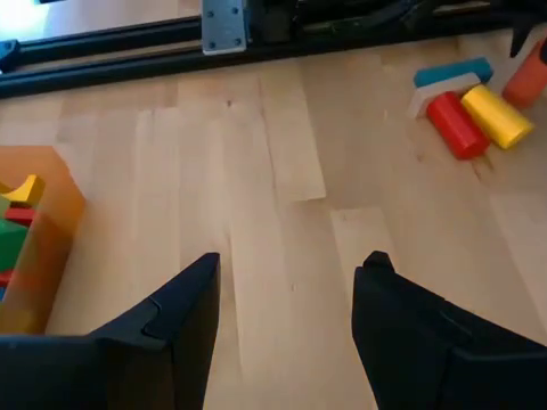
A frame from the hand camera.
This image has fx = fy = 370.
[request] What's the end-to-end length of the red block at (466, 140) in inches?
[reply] 2.6
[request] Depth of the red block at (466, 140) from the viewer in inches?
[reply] 13.0
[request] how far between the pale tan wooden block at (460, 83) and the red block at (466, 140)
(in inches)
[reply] 2.5
